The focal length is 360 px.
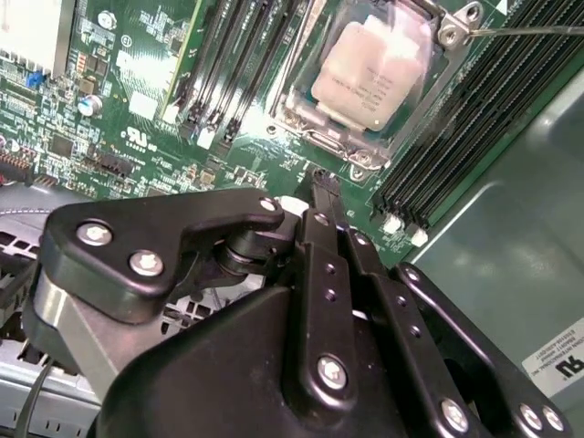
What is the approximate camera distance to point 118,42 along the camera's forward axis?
0.175 m

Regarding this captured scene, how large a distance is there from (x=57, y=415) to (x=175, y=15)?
0.237m

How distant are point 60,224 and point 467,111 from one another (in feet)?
0.619

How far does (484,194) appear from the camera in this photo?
20.4 cm

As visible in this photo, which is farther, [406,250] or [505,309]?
[406,250]

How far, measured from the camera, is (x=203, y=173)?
0.693 feet

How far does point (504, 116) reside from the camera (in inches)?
7.39

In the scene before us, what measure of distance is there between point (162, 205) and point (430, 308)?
0.269ft

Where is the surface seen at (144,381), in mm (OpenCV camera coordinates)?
(-22, 25, 53)

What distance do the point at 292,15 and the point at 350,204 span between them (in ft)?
0.358

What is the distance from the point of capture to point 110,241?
0.232 ft

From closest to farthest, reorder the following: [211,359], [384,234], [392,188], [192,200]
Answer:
1. [211,359]
2. [192,200]
3. [392,188]
4. [384,234]

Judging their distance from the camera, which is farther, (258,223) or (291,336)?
(258,223)

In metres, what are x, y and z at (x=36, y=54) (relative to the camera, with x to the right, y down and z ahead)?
(-0.123, -0.078, 0.172)

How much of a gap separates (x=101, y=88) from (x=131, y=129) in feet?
0.081

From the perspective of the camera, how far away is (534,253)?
0.525ft

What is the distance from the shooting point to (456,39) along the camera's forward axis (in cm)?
16.4

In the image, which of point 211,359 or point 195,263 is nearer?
point 211,359

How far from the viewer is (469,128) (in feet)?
0.628

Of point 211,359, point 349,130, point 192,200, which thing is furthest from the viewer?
point 349,130

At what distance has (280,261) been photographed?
0.117 meters

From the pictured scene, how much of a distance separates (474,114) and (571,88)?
47 mm

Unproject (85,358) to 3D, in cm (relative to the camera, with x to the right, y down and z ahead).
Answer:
(-3.8, 2.6, 6.6)
